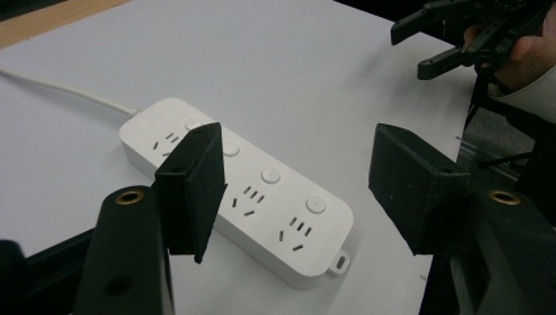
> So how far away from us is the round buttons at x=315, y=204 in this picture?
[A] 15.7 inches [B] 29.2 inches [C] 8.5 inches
C
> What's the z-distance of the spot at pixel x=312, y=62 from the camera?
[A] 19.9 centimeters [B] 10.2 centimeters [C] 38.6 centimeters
C
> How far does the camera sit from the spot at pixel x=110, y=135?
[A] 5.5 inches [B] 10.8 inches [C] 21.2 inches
B
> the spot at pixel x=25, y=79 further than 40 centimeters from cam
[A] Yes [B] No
B
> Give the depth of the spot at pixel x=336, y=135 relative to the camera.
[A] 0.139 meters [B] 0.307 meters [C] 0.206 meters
B
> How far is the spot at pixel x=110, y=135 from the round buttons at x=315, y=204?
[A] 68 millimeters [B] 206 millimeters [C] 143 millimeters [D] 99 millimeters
B
